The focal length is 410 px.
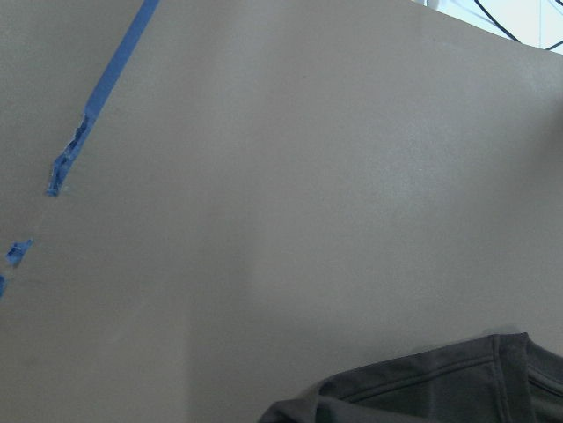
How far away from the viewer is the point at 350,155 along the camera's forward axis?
285 millimetres

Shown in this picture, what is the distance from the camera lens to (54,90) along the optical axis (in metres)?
0.257

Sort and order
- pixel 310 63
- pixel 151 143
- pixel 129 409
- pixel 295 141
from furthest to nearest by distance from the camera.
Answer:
1. pixel 310 63
2. pixel 295 141
3. pixel 151 143
4. pixel 129 409

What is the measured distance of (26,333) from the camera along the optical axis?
208 mm

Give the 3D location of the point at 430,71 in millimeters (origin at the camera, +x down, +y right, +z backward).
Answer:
(-114, 119, -327)

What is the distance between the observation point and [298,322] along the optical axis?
23.8 centimetres

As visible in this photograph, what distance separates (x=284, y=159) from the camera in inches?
10.76

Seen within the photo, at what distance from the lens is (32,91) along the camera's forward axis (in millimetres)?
253

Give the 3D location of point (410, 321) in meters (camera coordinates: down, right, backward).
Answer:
(0.066, 0.079, -0.253)

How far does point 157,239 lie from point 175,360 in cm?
6.8

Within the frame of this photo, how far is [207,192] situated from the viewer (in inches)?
10.01

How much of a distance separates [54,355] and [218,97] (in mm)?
183

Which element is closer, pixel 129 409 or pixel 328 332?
pixel 129 409

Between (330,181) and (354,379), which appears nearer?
(354,379)

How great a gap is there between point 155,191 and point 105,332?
0.276ft

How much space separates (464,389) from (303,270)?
0.119 metres

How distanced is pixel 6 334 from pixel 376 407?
20.0 centimetres

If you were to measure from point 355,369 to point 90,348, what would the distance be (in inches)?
5.72

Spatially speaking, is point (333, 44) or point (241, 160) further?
point (333, 44)

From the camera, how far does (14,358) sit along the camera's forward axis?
8.02 inches

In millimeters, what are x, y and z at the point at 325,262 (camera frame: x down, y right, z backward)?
(30, 27, -255)

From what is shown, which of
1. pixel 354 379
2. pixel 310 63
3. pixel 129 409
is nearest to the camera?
pixel 129 409

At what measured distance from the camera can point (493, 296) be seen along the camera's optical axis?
0.888ft
